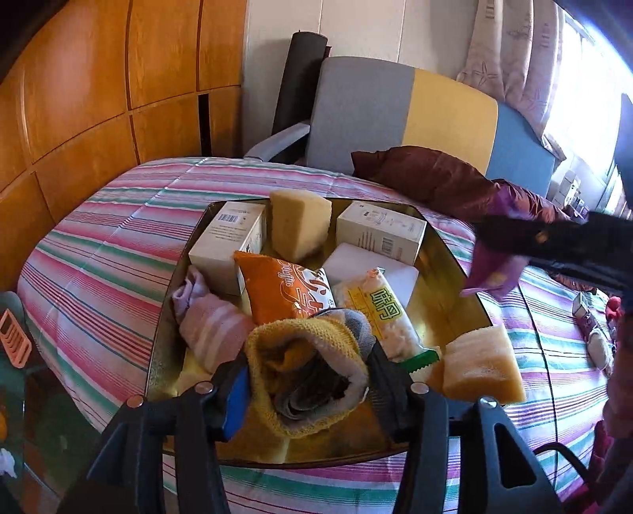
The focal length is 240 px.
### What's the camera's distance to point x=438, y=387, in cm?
I'd say 14.3 cm.

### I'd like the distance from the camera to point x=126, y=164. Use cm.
58.7 cm, roughly.

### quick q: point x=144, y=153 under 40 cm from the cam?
No

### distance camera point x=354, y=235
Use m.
Roughly 0.269 m.

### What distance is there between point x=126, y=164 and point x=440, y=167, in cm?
Straight line: 91.8 cm.

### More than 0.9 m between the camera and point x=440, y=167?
No

